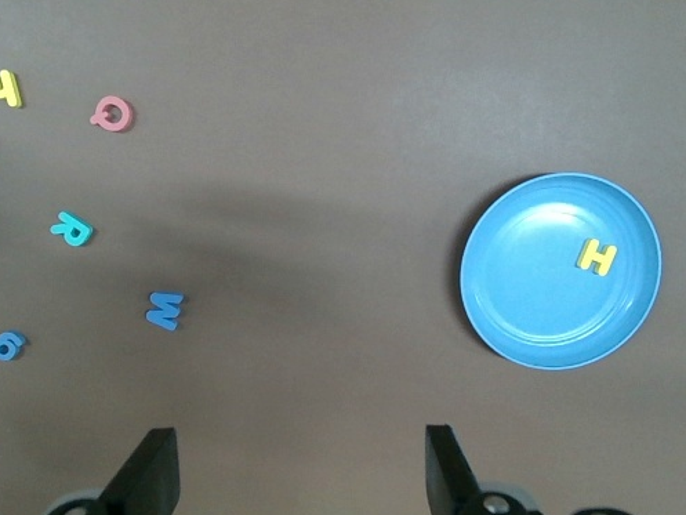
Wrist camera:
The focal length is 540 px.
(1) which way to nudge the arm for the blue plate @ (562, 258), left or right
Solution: Looks like right.
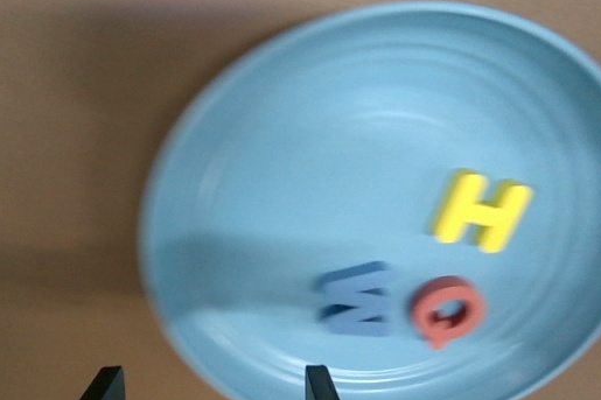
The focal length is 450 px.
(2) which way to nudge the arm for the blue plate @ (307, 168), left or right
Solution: Looks like right.
